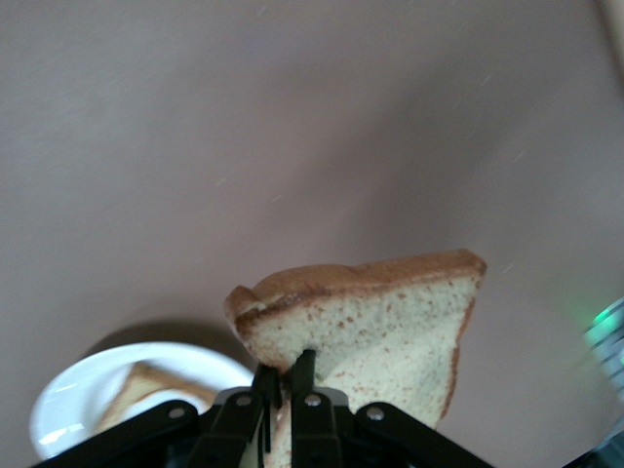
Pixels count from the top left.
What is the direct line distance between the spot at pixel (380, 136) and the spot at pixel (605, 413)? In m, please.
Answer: 0.553
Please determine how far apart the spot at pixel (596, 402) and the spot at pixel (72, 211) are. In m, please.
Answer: 0.692
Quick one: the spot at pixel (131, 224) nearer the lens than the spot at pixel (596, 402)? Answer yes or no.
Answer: Yes.
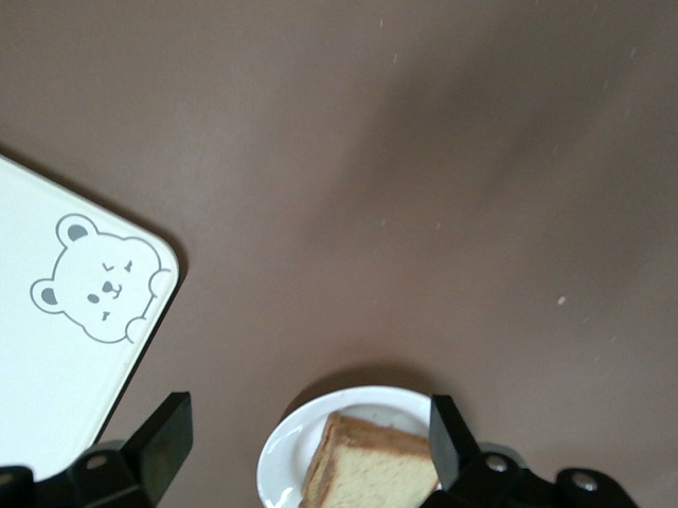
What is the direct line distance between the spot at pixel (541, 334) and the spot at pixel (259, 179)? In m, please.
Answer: 0.314
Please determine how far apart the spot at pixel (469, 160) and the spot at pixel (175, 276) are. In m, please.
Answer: 0.277
